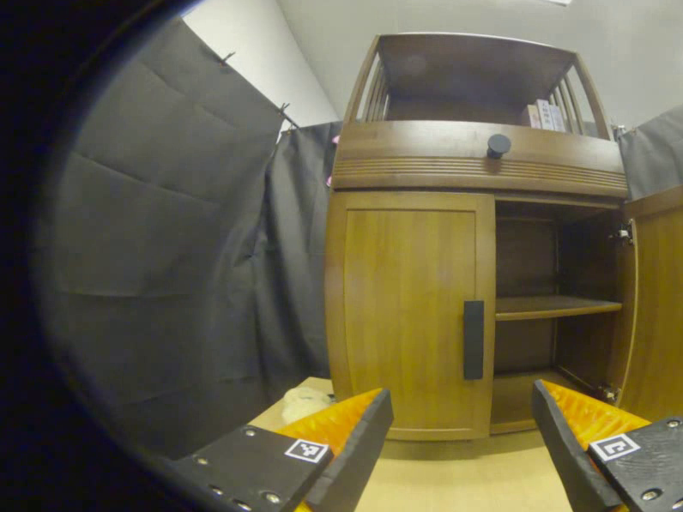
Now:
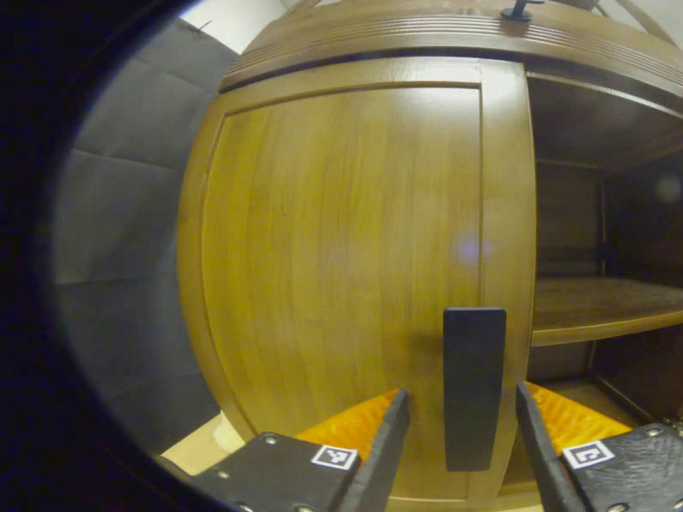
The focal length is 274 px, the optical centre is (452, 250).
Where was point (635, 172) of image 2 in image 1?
[576, 222]
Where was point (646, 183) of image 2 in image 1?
[582, 230]
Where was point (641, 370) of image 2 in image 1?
[585, 356]
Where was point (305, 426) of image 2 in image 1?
[381, 370]
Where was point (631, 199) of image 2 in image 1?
[573, 240]
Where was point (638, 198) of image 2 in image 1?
[578, 240]
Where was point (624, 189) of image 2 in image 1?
[570, 234]
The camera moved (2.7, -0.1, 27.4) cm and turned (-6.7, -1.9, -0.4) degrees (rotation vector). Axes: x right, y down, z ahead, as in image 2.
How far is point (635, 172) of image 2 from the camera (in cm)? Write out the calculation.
Match in image 1: (576, 222)
Lens distortion: too large to triangulate
Depth ~ 42.4 cm
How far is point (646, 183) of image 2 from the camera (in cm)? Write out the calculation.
Match in image 1: (582, 230)
Lens distortion: too large to triangulate
Depth ~ 39.7 cm
